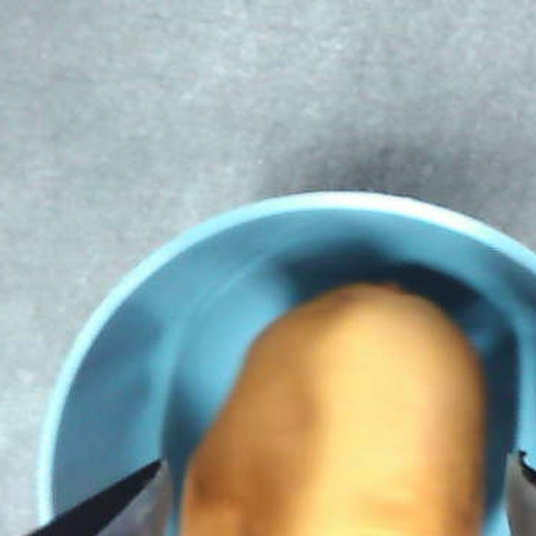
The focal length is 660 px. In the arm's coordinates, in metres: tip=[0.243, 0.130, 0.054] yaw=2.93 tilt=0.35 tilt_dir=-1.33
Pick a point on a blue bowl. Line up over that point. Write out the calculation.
Blue bowl: at (116, 352)
Spot straight below the gripper: (346, 476)
Offset right in the image ≈ -0.048 m
Offset up in the image ≈ 0.024 m
Image right, in the arm's axes = (cos(yaw), sin(yaw)) = (cos(2.93), sin(2.93)) = (-0.978, 0.210)
Image up, in the arm's axes = (-sin(yaw), cos(yaw)) = (-0.210, -0.978)
Move = offset right × image right + offset up × image up = -0.048 × (-0.978, 0.210) + 0.024 × (-0.210, -0.978) = (0.042, -0.034) m
Target = tip + move = (0.243, 0.130) + (0.042, -0.034) = (0.285, 0.096) m
Length of the move = √(0.042² + (-0.034)²) = 0.054 m
Lined up to begin with (within 0.02 m)? 0.054 ≥ 0.02, so no
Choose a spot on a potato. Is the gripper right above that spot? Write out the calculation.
Potato: at (344, 485)
Spot straight below the gripper: (346, 476)
Offset right in the image ≈ 0.002 m
Offset up in the image ≈ 0.002 m
Image right, in the arm's axes = (cos(yaw), sin(yaw)) = (cos(2.93), sin(2.93)) = (-0.978, 0.210)
Image up, in the arm's axes = (-sin(yaw), cos(yaw)) = (-0.210, -0.978)
Move = offset right × image right + offset up × image up = 0.002 × (-0.978, 0.210) + 0.002 × (-0.210, -0.978) = (-0.002, -0.002) m
Target = tip + move = (0.243, 0.130) + (-0.002, -0.002) = (0.241, 0.128) m
Length of the move = √((-0.002)² + (-0.002)²) = 0.003 m
Lined up (within 0.02 m)? 0.003 < 0.02, so yes
